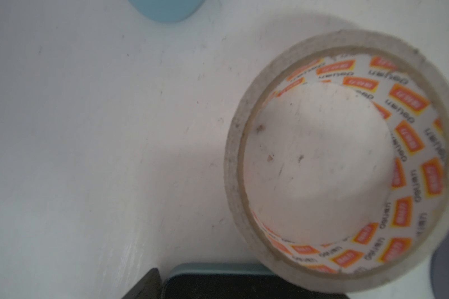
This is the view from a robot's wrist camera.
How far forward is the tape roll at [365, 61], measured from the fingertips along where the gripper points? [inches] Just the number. 0.7
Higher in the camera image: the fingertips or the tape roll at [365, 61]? The tape roll at [365, 61]
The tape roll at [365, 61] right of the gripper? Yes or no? Yes
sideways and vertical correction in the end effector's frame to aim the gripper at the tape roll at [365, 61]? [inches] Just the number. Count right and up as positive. (2.0, 3.6)
